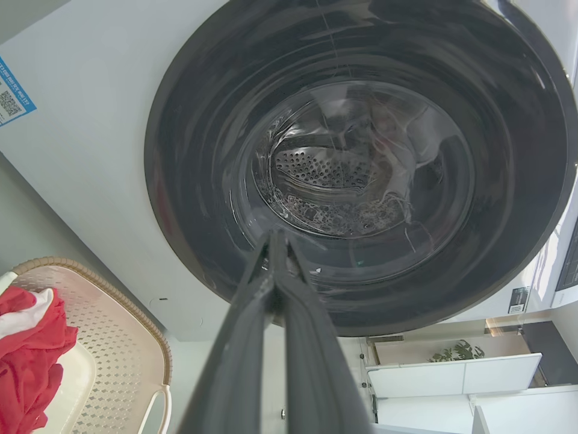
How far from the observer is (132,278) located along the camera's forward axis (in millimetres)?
534

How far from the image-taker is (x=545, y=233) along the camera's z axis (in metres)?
0.339

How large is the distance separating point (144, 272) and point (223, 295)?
0.175 metres

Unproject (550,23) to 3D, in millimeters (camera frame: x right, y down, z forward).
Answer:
(232, -172, 264)

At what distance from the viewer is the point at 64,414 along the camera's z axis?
1.354 feet

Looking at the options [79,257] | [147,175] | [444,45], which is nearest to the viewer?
[444,45]

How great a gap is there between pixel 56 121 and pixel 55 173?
88 millimetres

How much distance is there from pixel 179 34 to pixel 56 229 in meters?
0.409

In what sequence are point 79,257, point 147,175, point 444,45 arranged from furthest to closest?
point 79,257
point 147,175
point 444,45

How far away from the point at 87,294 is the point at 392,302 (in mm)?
453

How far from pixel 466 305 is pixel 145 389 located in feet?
1.697

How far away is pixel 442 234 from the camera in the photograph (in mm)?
403

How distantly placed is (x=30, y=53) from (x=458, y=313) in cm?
66.7

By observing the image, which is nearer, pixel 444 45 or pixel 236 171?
pixel 444 45

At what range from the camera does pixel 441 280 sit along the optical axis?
1.388 ft

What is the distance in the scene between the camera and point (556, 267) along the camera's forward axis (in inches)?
16.27

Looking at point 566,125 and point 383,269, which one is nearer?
point 566,125

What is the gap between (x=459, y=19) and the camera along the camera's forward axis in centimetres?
24.8

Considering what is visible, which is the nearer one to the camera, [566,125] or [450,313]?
[566,125]

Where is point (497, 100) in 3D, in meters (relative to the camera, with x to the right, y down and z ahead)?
(0.194, -0.108, 0.282)

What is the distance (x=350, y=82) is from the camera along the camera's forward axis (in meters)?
0.309

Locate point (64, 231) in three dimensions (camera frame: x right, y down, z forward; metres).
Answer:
(-0.402, 0.025, 0.496)

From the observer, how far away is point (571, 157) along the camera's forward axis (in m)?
0.287
